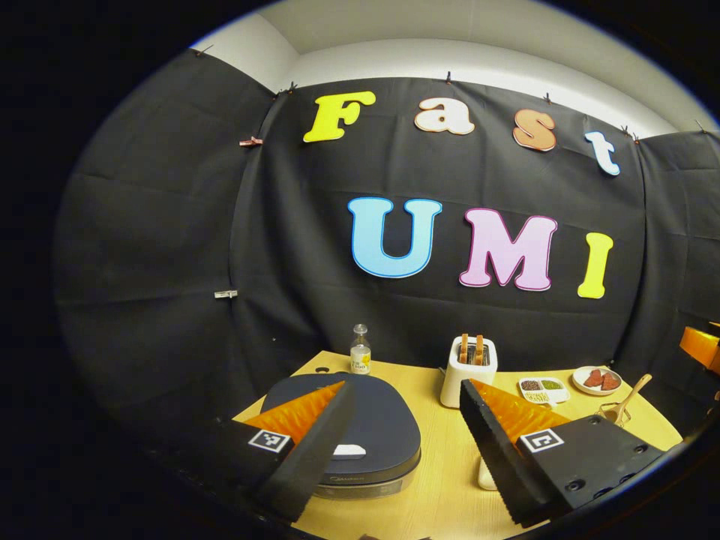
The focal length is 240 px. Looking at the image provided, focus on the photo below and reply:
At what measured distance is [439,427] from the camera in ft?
1.423

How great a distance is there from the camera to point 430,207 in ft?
2.523

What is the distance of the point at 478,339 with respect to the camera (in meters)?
0.535

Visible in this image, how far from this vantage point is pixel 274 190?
2.957 feet

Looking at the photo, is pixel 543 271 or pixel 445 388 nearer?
pixel 445 388

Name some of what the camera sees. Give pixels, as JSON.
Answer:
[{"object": "shut rice cooker", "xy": [379, 427]}]

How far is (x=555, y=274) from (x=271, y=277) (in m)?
1.090

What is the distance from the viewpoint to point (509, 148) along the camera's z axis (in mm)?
653

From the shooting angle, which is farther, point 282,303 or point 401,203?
point 282,303

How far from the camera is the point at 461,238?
29.34 inches

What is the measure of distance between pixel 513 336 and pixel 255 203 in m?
1.186

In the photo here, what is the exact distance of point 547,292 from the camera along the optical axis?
64.9 centimetres

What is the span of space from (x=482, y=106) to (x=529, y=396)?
1.220 meters

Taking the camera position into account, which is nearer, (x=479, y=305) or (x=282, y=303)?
(x=479, y=305)

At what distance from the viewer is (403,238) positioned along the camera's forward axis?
31.58 inches

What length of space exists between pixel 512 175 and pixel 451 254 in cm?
40.8

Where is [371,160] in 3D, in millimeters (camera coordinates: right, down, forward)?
(26, -464, 816)

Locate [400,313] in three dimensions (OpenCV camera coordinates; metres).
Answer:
(0.140, 0.171, 0.813)
